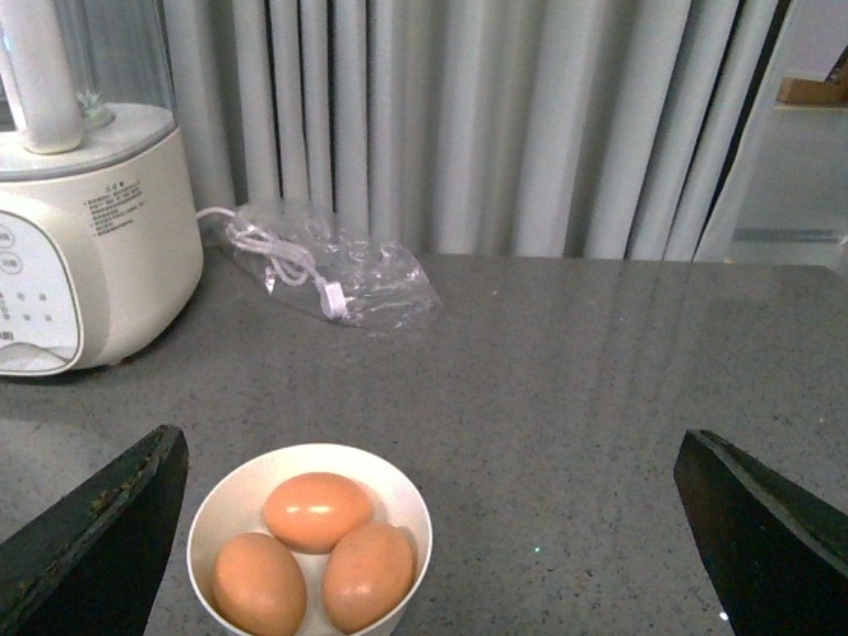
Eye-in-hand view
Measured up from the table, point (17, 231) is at 14 cm.
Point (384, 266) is 4 cm above the table.
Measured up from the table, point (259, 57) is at 21 cm.
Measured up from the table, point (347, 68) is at 20 cm.
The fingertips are 22 cm off the table.
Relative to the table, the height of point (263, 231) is 3 cm.
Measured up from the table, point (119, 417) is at 0 cm.
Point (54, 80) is 22 cm above the table.
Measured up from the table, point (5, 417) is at 0 cm.
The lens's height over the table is 29 cm.
